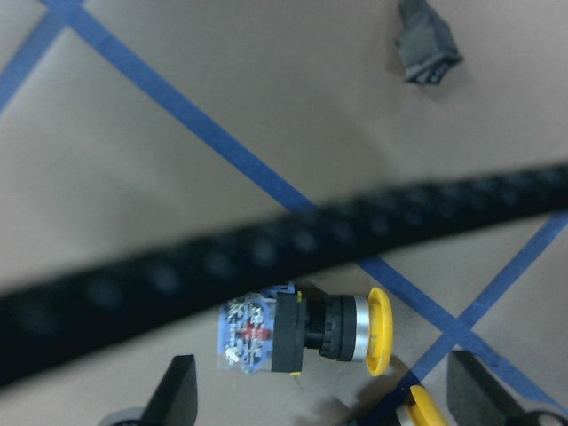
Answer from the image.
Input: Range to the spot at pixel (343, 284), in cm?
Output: 20.4
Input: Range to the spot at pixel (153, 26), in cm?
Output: 17.4
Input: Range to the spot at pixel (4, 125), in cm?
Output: 17.7
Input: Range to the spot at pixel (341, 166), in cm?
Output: 19.2
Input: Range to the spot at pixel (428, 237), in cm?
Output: 20.2
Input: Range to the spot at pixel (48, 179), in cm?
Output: 18.3
